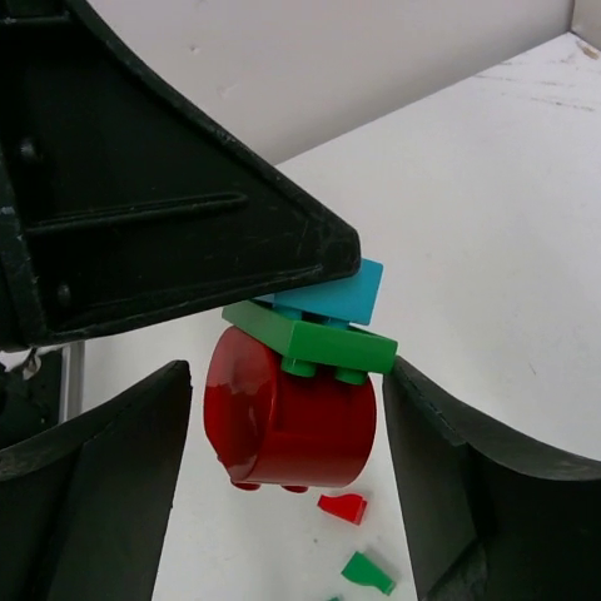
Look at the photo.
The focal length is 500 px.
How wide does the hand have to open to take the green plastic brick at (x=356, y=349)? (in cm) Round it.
1 cm

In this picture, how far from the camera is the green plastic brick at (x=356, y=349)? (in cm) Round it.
13 cm

